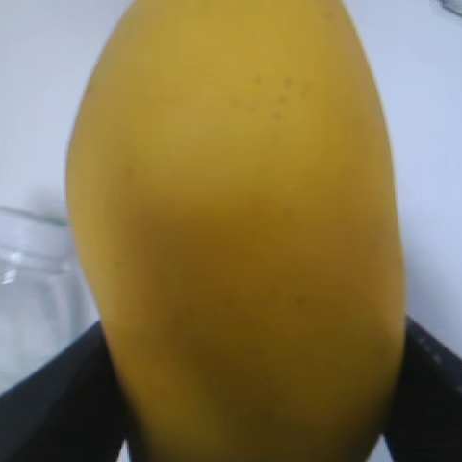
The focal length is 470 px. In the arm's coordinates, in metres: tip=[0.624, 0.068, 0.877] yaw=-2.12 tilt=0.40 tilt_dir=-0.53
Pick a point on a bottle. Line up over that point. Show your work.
Bottle: pixel (4, 322)
Going straight down, the gripper lands at: (255, 353)
Error right in the picture: about -0.114 m
Error up in the picture: about -0.012 m (as if seen from straight overhead; perspective puts the point's pixel above the landing spot)
Picture right, in the arm's axes = (cos(yaw), sin(yaw)) = (cos(-2.12), sin(-2.12)) = (-0.522, -0.853)
Picture up, in the arm's axes = (-sin(yaw), cos(yaw)) = (0.853, -0.522)
Move = error right * picture right + error up * picture up = -0.114 * (-0.522, -0.853) + (-0.012) * (0.853, -0.522) = (0.049, 0.104) m
Target = tip + move = (0.624, 0.068) + (0.049, 0.104) = (0.673, 0.172) m
Length of the move = sqrt(0.049^2 + 0.104^2) = 0.115 m
Lined up before moving (within 0.02 m)? 0.115 >= 0.02, so no
